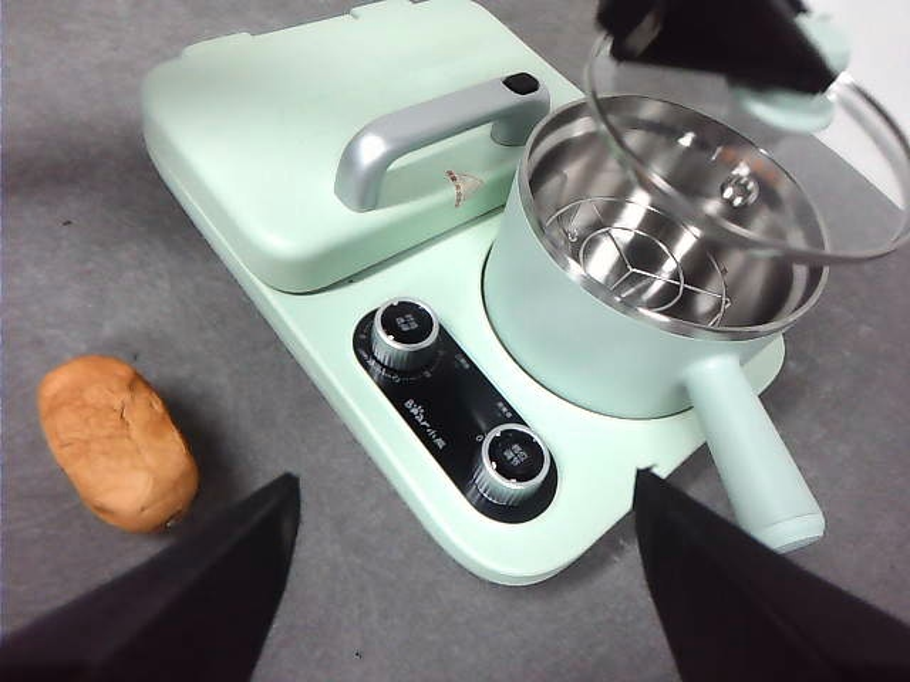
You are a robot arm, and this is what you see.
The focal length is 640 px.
For the fingers to line up with the potato, the hand should shift 158 millimetres left.
The axial distance from the jaws to the potato is 150 millimetres.
Measured along the approach axis, the fingertips are short of the steamer by 169 millimetres.
To bring the tool in line with the steamer, nudge it right.
